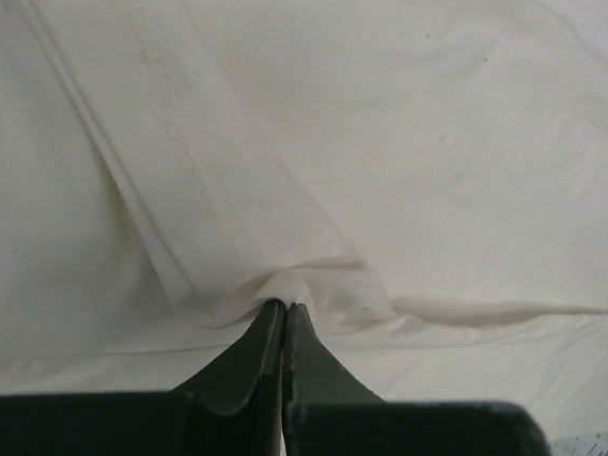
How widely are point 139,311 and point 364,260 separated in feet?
0.324

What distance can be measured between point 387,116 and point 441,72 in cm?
3.2

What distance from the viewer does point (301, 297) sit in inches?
6.68

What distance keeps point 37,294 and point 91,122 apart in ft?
0.185

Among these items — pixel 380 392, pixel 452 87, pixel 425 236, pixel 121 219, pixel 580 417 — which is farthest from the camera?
pixel 580 417

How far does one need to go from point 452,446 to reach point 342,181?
0.480ft

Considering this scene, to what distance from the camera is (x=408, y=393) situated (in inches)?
9.54

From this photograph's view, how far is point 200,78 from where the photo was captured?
0.433ft

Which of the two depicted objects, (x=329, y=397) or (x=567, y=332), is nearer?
(x=329, y=397)

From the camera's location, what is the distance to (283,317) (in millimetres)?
123

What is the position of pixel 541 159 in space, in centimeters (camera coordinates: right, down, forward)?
(13.2, -3.8, 22.9)

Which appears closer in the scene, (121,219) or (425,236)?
(121,219)

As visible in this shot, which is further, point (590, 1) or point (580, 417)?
point (580, 417)

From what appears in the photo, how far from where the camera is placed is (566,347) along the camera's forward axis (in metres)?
0.319

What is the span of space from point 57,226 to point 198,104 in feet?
0.187

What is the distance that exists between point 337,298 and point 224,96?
0.097m

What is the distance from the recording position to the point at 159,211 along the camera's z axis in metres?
0.139

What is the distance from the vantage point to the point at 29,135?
118mm

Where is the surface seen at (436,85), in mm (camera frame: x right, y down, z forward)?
(57, -61, 179)

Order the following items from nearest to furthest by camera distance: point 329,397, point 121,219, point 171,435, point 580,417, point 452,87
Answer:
point 171,435, point 329,397, point 121,219, point 452,87, point 580,417

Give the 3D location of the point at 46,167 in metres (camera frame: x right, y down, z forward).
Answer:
(-0.075, -0.018, 0.121)

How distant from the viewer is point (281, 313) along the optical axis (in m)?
0.128

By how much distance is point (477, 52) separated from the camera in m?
0.183
